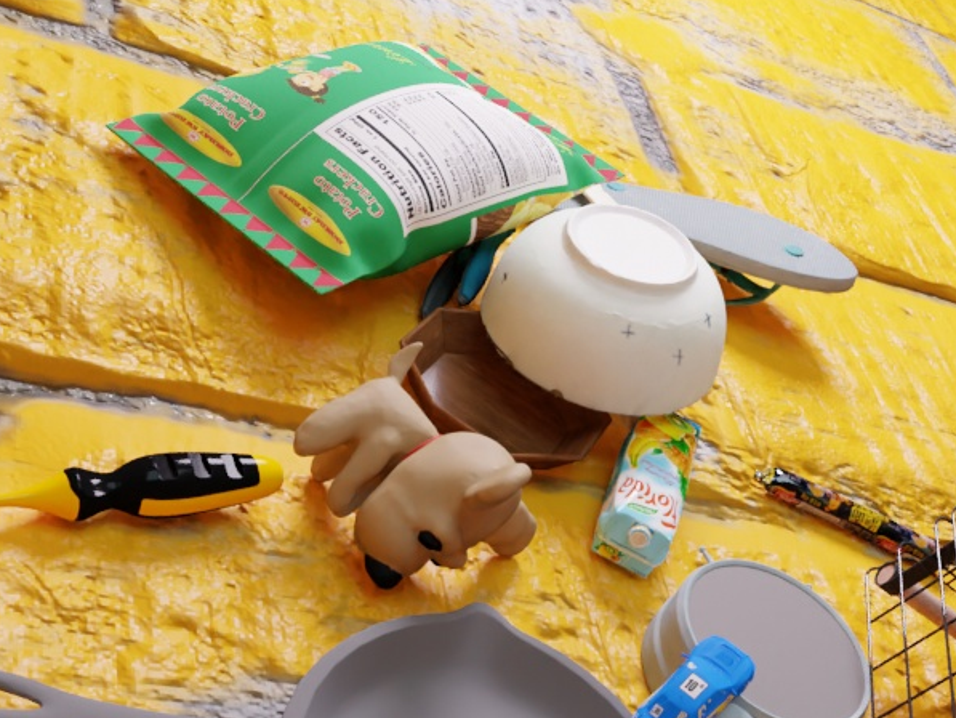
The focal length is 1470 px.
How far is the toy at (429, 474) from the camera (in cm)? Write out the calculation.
Opposite edges: (393, 358), (528, 544)
Physical size ≈ 11.4 cm
Apparent size = √((528 − 393)² + (544 − 358)²) = 230 px
Depth = focal length × physical size ÷ apparent size = 1470 × 11.4 ÷ 230 = 72.9 cm
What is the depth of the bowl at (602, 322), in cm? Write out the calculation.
Opposite edges: (480, 310), (726, 310)
Physical size ≈ 14.9 cm
Apparent size = 726 − 480 = 246 px
Depth = focal length × physical size ÷ apparent size = 1470 × 14.9 ÷ 246 = 89.0 cm
